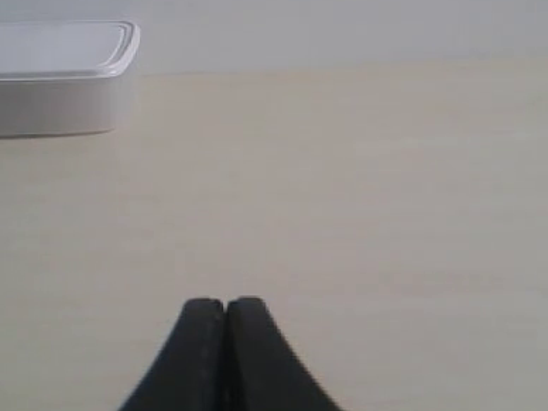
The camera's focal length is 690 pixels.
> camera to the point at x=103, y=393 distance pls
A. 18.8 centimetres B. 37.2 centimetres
B
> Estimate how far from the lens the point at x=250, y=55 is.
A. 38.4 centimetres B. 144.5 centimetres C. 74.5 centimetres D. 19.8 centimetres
C
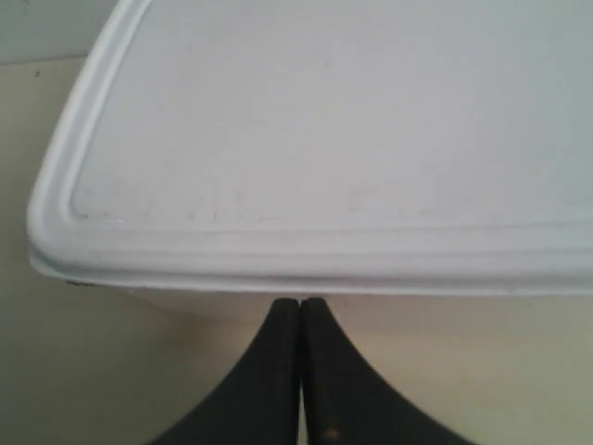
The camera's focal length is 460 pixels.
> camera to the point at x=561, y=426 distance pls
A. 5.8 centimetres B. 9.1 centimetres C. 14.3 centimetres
C
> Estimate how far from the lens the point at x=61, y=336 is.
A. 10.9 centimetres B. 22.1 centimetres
B
